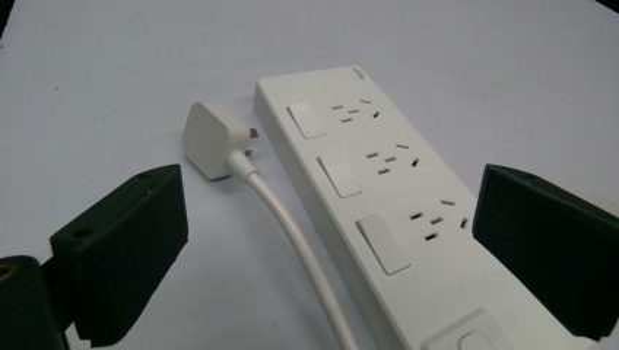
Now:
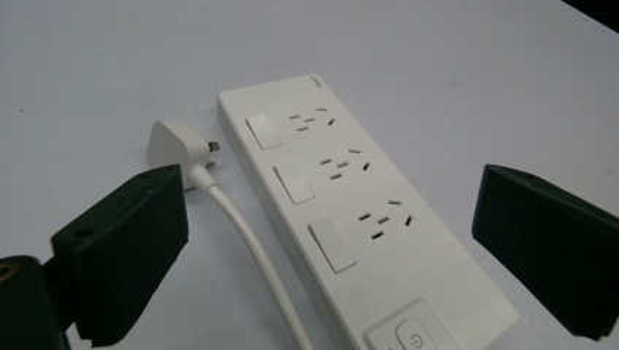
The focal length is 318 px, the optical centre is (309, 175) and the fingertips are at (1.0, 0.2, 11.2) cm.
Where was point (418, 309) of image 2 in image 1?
[481, 322]
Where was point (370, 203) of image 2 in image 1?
[421, 202]
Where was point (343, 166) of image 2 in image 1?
[391, 161]
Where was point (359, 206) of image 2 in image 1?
[410, 204]
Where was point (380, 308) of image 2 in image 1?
[438, 317]
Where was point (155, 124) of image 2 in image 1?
[194, 107]
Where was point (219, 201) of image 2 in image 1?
[260, 190]
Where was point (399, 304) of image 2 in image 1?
[459, 314]
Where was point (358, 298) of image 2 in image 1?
[414, 304]
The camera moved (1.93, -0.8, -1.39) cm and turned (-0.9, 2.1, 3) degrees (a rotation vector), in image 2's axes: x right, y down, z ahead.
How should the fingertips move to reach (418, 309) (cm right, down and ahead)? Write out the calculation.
Match in image 1: (481, 322)
Lens distortion: small
Without the rotation = (481, 322) rotated by (0.9, -2.1, -3) degrees = (472, 305)
Disparity in x = 472 - 418 = 54 px
Pixels from centre = 472 - 309 = 163 px
Depth = (focal length * move right - pixels from centre * move ahead) / disparity = (318 * 1.93 - 163 * (-1.39)) / 54 = (613.74 - (-226.57)) / 54 = 840.31 / 54 = 15.6 cm
Right of the camera = (x - centre x) * depth / focal length = (418 - 309) * 15.6 / 318 = 5.3 cm
Down from the camera = (y - centre y) * depth / focal length = (309 - 175) * 15.6 / 318 = 6.6 cm
Offset = (right, down, depth) - fingertips = (5.3, 6.6, 15.6) - (1.0, 0.2, 11.2) = (4.3, 6.4, 4.4) cm
If I closed now, would that point be between the fingertips? no
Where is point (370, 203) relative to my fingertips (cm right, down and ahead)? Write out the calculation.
Match in image 1: (421, 202)
Lens distortion: small
Without the rotation = (421, 202) rotated by (0.9, -2.1, -3) degrees = (409, 191)
Disparity in x = 409 - 370 = 39 px
Pixels from centre = 409 - 309 = 100 px
Depth = (focal length * move right - pixels from centre * move ahead) / disparity = (318 * 1.93 - 100 * (-1.39)) / 39 = (613.74 - (-139)) / 39 = 752.74 / 39 = 19.3 cm
Right of the camera = (x - centre x) * depth / focal length = (370 - 309) * 19.3 / 318 = 3.7 cm
Down from the camera = (y - centre y) * depth / focal length = (203 - 175) * 19.3 / 318 = 1.7 cm
Offset = (right, down, depth) - fingertips = (3.7, 1.7, 19.3) - (1.0, 0.2, 11.2) = (2.7, 1.5, 8.1) cm
If I closed now, would that point be between the fingertips? no
